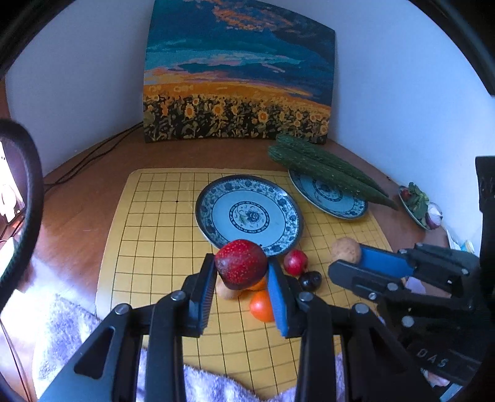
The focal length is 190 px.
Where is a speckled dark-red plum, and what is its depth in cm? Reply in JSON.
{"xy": [240, 264], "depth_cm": 10.1}
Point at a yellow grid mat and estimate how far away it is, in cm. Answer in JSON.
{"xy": [154, 234], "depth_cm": 22.1}
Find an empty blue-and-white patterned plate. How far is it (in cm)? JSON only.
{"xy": [213, 228], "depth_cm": 23.6}
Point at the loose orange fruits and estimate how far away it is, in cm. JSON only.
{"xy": [261, 305], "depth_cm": 16.0}
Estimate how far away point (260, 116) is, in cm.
41.2
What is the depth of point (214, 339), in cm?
15.4
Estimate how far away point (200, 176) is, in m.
0.308
